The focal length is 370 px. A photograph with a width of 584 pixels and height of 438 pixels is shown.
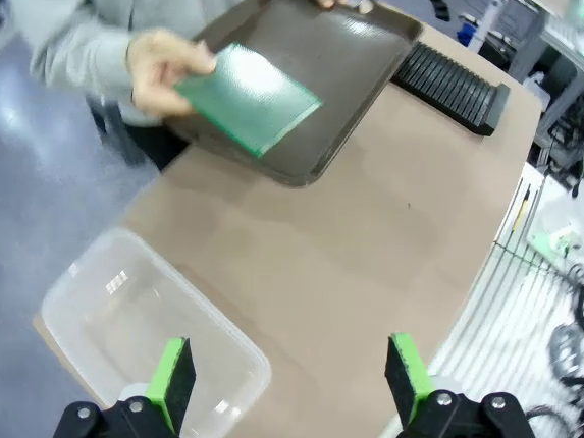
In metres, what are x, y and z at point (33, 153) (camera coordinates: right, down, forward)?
(-1.381, -0.364, 1.609)

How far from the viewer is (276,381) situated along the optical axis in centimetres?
53.6

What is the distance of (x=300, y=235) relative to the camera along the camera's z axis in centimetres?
63.4

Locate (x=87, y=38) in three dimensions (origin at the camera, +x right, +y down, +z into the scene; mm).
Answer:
(-281, -252, 410)

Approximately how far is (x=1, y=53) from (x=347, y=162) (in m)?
2.85

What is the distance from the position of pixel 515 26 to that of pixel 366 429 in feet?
10.58

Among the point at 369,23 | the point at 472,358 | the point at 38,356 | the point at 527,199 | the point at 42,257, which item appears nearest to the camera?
the point at 369,23

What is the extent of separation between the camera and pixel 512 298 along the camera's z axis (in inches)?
29.73

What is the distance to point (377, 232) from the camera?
648mm

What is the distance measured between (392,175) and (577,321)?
65.9 centimetres

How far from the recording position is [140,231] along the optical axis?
2.019 feet

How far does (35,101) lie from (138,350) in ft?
6.54

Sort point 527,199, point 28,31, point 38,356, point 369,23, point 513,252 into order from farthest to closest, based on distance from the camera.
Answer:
1. point 38,356
2. point 527,199
3. point 513,252
4. point 369,23
5. point 28,31

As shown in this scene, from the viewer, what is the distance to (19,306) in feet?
4.30

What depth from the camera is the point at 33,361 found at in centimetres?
122.8

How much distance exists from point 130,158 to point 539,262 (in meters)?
1.66

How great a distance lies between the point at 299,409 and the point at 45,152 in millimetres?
1824

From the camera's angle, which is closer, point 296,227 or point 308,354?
point 308,354

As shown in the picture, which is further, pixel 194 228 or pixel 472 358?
pixel 472 358

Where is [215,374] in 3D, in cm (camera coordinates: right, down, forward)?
(-12.0, 24.2, 53.3)

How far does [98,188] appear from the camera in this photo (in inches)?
61.05

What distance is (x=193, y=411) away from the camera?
508 millimetres

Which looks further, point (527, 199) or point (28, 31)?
point (527, 199)
